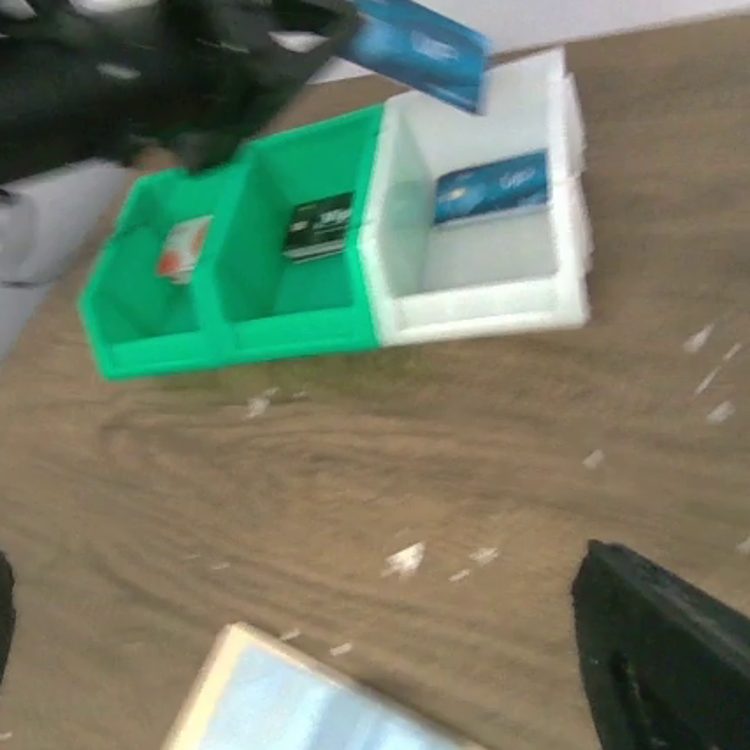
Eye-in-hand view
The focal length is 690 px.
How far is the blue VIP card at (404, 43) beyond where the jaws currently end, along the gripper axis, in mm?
297 mm forward.

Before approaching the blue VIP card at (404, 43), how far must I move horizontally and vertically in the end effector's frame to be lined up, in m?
Go 0.055 m right and 0.060 m up.

